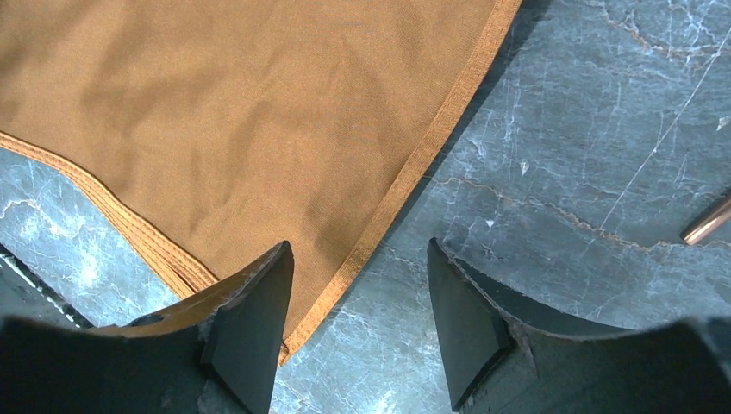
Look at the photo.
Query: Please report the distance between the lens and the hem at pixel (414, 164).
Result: 14.4 cm
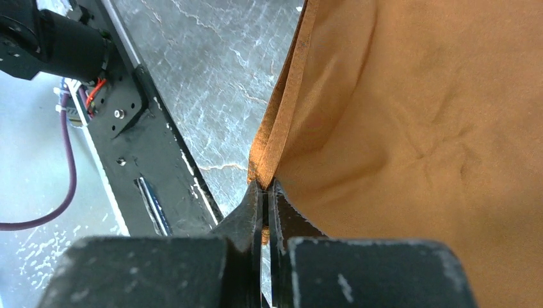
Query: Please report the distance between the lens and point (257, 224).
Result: 8.7 cm
